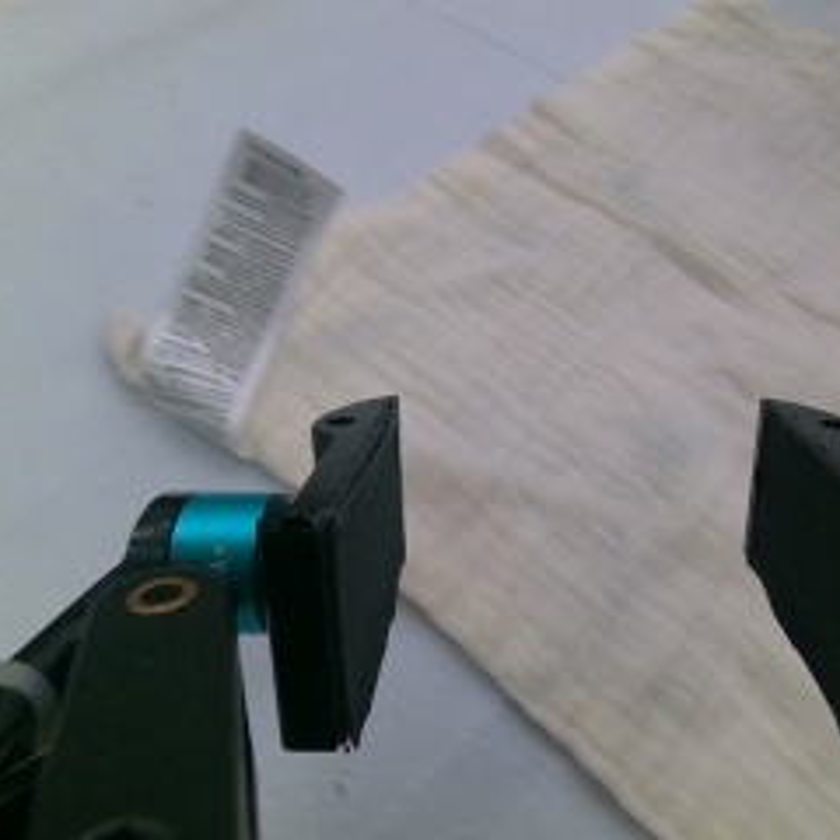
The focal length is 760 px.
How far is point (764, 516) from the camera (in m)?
0.098
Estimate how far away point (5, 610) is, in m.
0.167
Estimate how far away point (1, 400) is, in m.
0.198
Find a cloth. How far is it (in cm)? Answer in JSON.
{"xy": [743, 229], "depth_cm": 26.3}
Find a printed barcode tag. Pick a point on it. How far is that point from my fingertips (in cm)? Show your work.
Where the fingertips would meet: pixel (573, 463), depth ≈ 11.2 cm
Printed barcode tag: pixel (208, 348), depth ≈ 20.3 cm
Forward = object depth - fingertip depth = 20.3 - 11.2 = 9.1 cm
Right of the fingertips ≈ -8.9 cm
Down from the fingertips ≈ -2.5 cm
Total distance = √(forward² + right² + down²) = √(9.1² + (-8.9)² + (-2.5)²) = 13.0 cm
